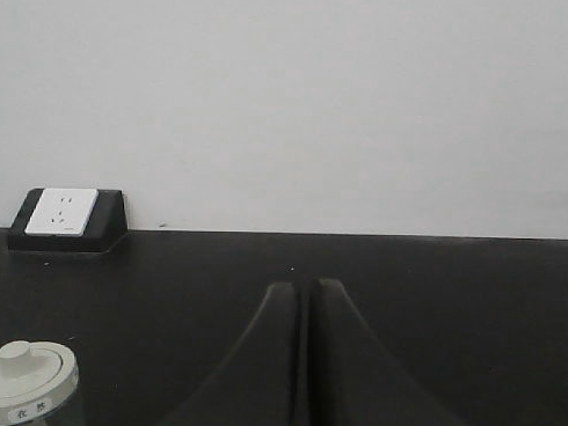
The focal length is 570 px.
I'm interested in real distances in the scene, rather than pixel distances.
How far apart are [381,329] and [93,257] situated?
17.01 inches

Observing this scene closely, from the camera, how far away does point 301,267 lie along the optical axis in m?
0.790

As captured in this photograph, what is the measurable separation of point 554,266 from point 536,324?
0.167m

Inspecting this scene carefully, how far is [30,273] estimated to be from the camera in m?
0.790

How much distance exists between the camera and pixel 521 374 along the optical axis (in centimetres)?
56.5

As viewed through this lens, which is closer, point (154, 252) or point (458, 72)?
point (458, 72)

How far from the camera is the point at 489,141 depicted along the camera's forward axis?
828 millimetres

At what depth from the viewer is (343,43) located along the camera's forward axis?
79.1cm

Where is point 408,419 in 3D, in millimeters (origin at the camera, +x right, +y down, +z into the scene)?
(15, 26, 72)

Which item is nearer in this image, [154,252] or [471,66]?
[471,66]

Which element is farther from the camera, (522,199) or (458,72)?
(522,199)

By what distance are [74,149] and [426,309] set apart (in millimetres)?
580

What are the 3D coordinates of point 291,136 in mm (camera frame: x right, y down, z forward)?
(12, -116, 854)

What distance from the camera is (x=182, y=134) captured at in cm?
87.1

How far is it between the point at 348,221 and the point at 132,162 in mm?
349

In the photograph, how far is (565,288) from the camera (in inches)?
28.45

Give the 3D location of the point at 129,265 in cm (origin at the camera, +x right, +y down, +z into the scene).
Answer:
(-21.4, 7.3, 80.8)

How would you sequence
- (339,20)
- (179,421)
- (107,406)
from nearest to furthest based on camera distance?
(179,421)
(107,406)
(339,20)

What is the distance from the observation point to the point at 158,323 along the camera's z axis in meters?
0.665

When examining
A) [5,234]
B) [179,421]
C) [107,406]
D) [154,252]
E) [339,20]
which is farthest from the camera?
[5,234]

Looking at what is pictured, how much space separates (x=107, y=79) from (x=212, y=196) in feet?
0.770

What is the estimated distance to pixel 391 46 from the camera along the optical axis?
78.7cm

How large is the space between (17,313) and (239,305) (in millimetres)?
258
